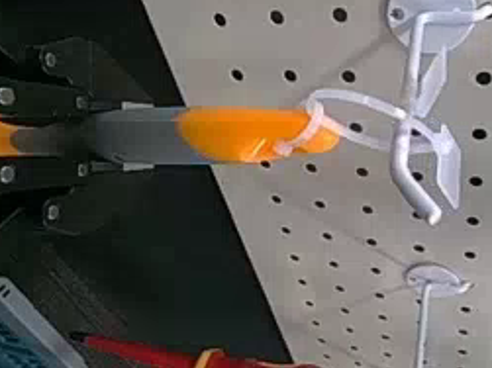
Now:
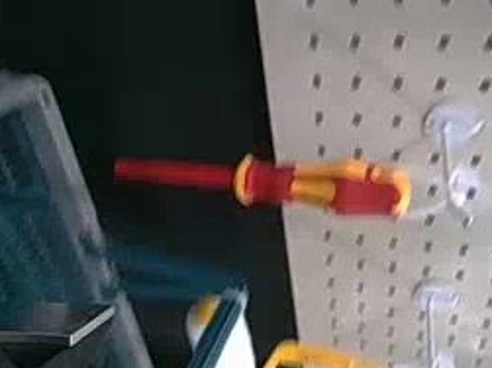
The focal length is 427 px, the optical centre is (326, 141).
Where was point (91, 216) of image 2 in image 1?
[75, 364]
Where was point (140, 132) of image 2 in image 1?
[130, 237]
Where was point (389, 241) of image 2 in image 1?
[383, 353]
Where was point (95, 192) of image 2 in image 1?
[103, 276]
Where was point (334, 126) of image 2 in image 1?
[311, 266]
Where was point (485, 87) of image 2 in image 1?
[470, 255]
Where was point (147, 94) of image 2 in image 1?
[129, 211]
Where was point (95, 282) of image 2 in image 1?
out of view
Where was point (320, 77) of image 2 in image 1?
[289, 228]
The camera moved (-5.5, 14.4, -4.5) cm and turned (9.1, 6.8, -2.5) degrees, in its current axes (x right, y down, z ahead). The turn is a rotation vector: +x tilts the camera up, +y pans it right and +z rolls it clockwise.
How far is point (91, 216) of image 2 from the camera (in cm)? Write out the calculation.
Same point in image 1: (75, 364)
Lens distortion: small
Corrected for the turn = (75, 364) rotated by (-9.1, -6.8, 2.5) degrees = (-46, 470)
Parallax in y = 470 - 216 = 254 px
Pixels from centre = 470 - 141 = 329 px
Depth = (focal length * move down - pixels from centre * move ahead) / parallax = (427 * 14.4 - 329 * (-4.5)) / 254 = (6148.8 - (-1480.5)) / 254 = 7629.3 / 254 = 30.0 cm
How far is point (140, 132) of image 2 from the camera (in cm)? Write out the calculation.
Same point in image 1: (130, 237)
Lens distortion: small
Corrected for the turn = (130, 237) rotated by (-9.1, -6.8, 2.5) degrees = (46, 310)
Parallax in y = 310 - 132 = 178 px
Pixels from centre = 310 - 141 = 169 px
Depth = (focal length * move down - pixels from centre * move ahead) / parallax = (427 * 14.4 - 169 * (-4.5)) / 178 = (6148.8 - (-760.5)) / 178 = 6909.3 / 178 = 38.8 cm
